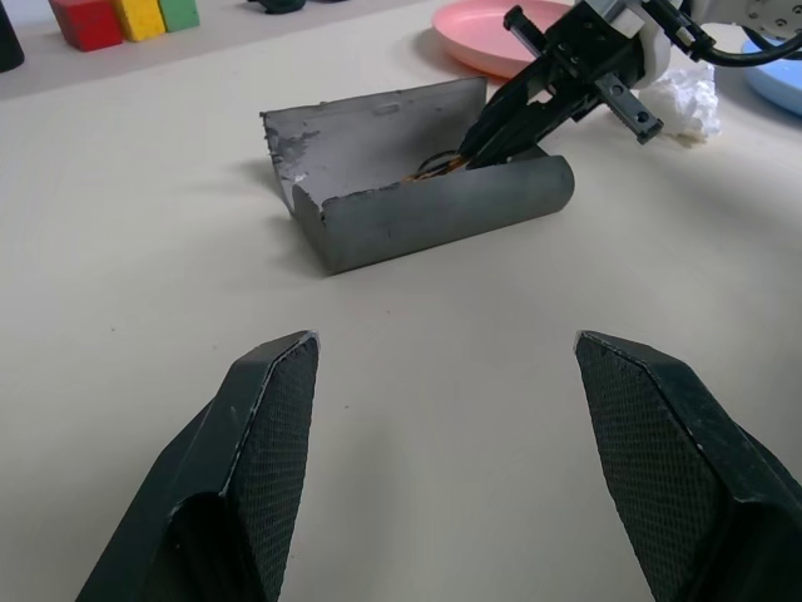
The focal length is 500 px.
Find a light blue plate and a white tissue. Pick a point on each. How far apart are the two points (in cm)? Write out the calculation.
Light blue plate: at (775, 80), depth ~ 40.3 cm
White tissue: at (681, 99), depth ~ 36.7 cm
Difference in the image plane ~ 10.3 cm
Depth difference = 40.3 - 36.7 = 3.6 cm
Distance = sqrt(difference in the image plane**2 + depth difference**2) = sqrt(10.3**2 + 3.6**2) = 10.9 cm
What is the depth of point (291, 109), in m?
0.295
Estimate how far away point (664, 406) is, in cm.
7.0
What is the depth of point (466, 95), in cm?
33.2
